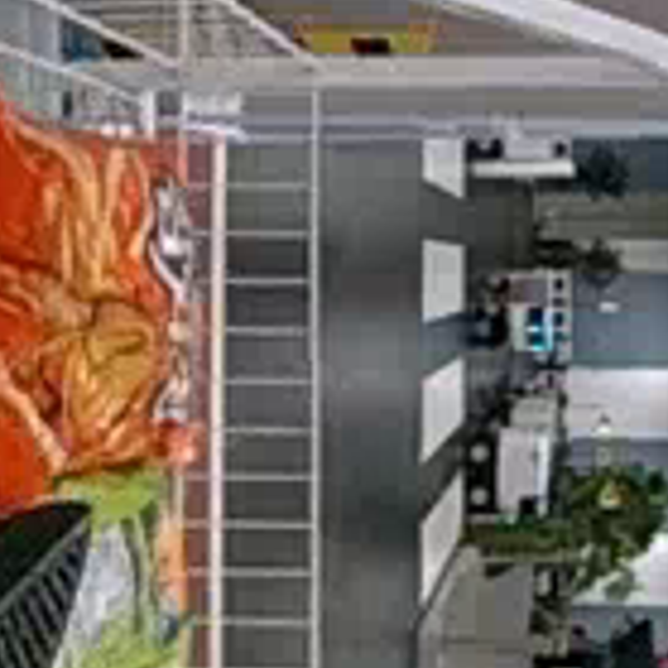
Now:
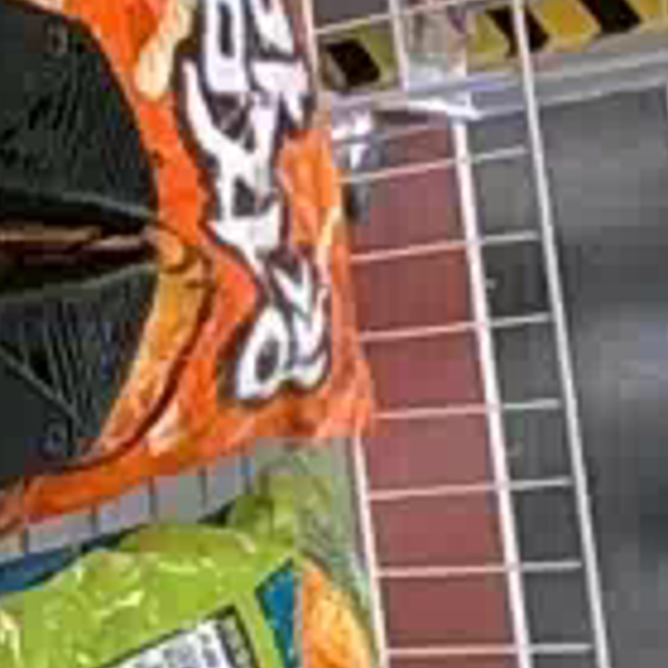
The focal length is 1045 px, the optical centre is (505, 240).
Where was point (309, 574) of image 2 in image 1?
[160, 508]
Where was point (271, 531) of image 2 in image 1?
[143, 485]
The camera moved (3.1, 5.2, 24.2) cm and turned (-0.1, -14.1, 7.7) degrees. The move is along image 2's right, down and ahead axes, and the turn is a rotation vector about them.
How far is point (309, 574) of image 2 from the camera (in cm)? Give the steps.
In image 1: (160, 508)
Lens distortion: small
With the camera's turn undone = (160, 508) rotated by (0.1, 14.1, -7.7) degrees = (465, 519)
Parallax in x = 465 - 309 = 156 px
Pixels from centre = 465 - 505 = -40 px
Depth = (focal length × move right - pixels from centre × move ahead) / parallax = (1045 × 3.1 - (-40) × 24.2) / 156 = (3239.5 - (-968)) / 156 = 4207.5 / 156 = 27.0 cm
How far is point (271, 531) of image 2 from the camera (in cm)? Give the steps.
In image 1: (143, 485)
Lens distortion: small
With the camera's turn undone = (143, 485) rotated by (0.1, 14.1, -7.7) degrees = (446, 499)
Parallax in x = 446 - 271 = 175 px
Pixels from centre = 446 - 505 = -59 px
Depth = (focal length × move right - pixels from centre × move ahead) / parallax = (1045 × 3.1 - (-59) × 24.2) / 175 = (3239.5 - (-1427.8)) / 175 = 4667.3 / 175 = 26.7 cm
